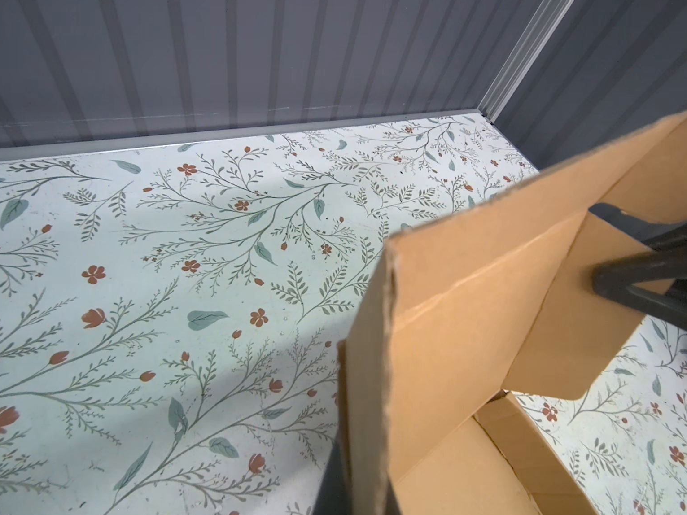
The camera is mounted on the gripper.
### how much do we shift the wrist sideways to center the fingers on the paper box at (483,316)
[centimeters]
Maybe 6.6 centimeters right.

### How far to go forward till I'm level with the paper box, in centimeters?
Around 6.1 centimeters forward.

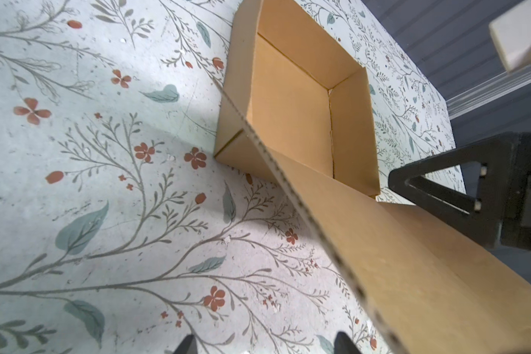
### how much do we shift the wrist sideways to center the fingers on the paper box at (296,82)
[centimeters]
Maybe 3.9 centimeters right.

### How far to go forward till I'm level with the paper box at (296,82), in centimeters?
Around 25.5 centimeters forward.

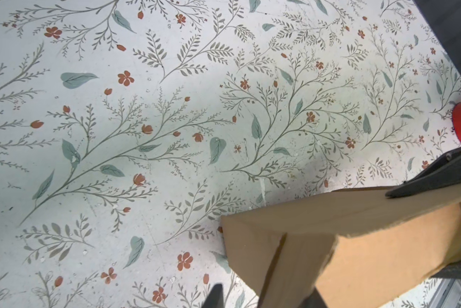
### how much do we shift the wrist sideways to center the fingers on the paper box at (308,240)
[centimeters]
Maybe 2.1 centimeters right.

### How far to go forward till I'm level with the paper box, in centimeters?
Around 1.6 centimeters forward.

